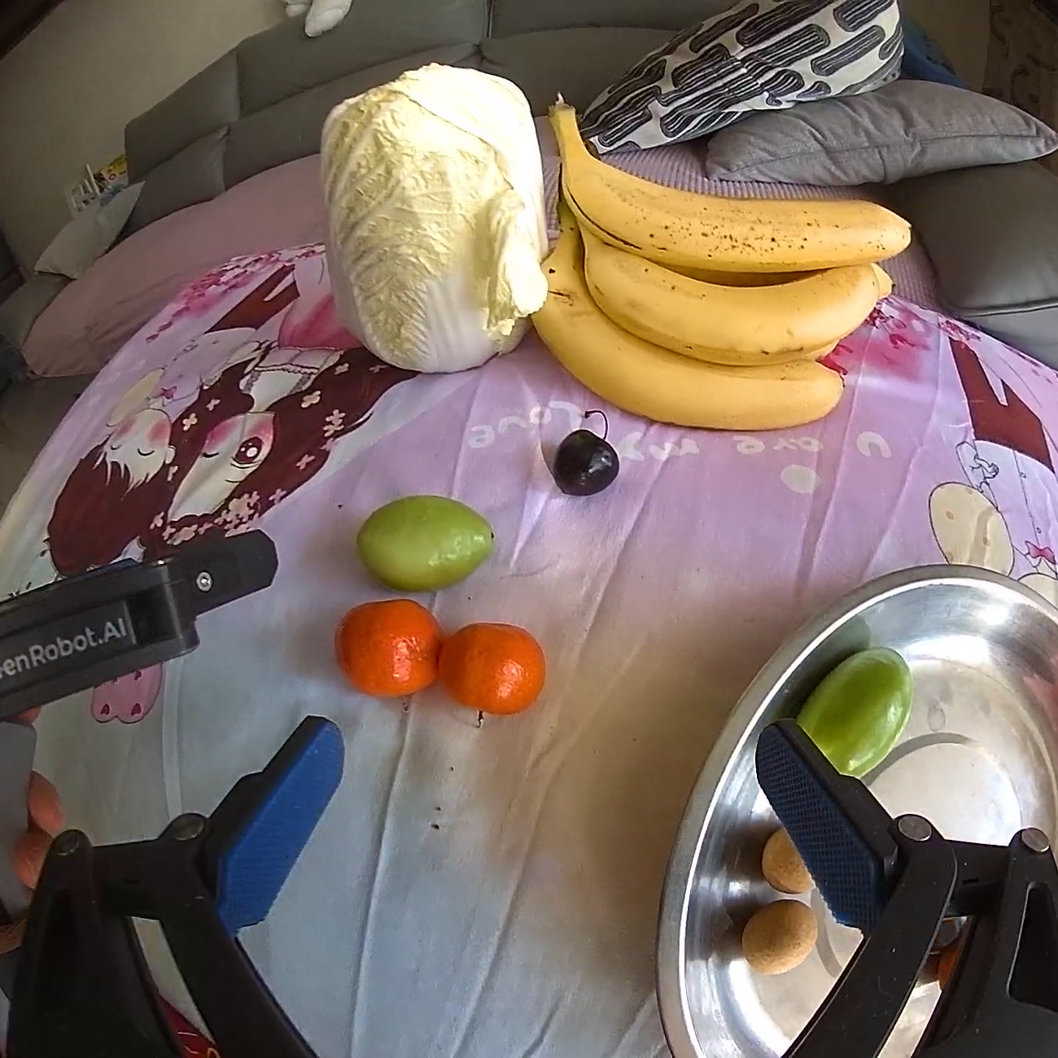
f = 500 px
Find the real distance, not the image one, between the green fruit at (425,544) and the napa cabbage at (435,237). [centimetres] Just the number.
12.6

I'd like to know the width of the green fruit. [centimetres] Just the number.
3.8

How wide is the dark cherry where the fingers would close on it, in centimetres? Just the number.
2.9

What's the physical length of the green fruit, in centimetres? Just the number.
5.4

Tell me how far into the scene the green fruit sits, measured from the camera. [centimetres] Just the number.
18.2

